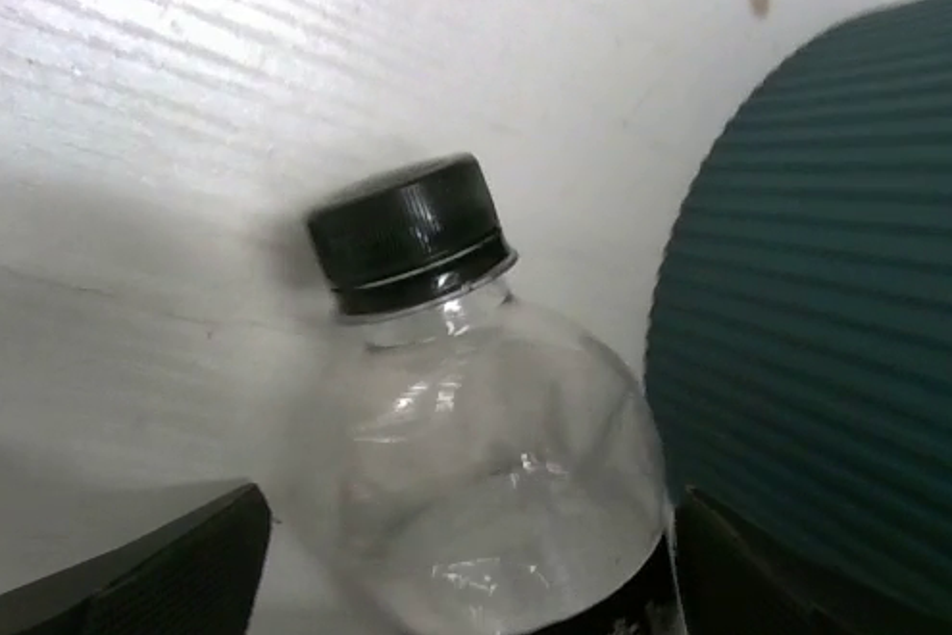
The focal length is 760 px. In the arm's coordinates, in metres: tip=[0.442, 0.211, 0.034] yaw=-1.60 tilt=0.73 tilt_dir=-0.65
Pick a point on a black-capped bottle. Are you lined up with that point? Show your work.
Black-capped bottle: at (501, 585)
Spot straight below the gripper: (468, 507)
Error right in the image ≈ -0.009 m, after correcting for the viewing angle (in raw pixels, the point is right of the landing spot)
Error up in the image ≈ 0.001 m
Image right, in the arm's axes = (cos(yaw), sin(yaw)) = (cos(-1.60), sin(-1.60)) = (-0.029, -1.000)
Image up, in the arm's axes = (-sin(yaw), cos(yaw)) = (1.000, -0.029)
Move = error right × image right + error up × image up = -0.009 × (-0.029, -1.000) + 0.001 × (1.000, -0.029) = (0.001, 0.009) m
Goal = tip + move = (0.442, 0.211) + (0.001, 0.009) = (0.443, 0.220) m
Length of the move = √(0.001² + 0.009²) = 0.009 m
Lined up (within 0.02 m)? 0.009 < 0.02, so yes
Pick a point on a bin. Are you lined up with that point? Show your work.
Bin: at (904, 316)
Spot straight below the gripper: (468, 507)
Error right in the image ≈ 0.053 m
Error up in the image ≈ 0.043 m
Image right, in the arm's axes = (cos(yaw), sin(yaw)) = (cos(-1.60), sin(-1.60)) = (-0.029, -1.000)
Image up, in the arm's axes = (-sin(yaw), cos(yaw)) = (1.000, -0.029)
Move = error right × image right + error up × image up = 0.053 × (-0.029, -1.000) + 0.043 × (1.000, -0.029) = (0.041, -0.054) m
Goal = tip + move = (0.442, 0.211) + (0.041, -0.054) = (0.483, 0.157) m
Length of the move = √(0.041² + (-0.054)²) = 0.068 m
Lined up (within 0.02 m)? 0.068 ≥ 0.02, so no
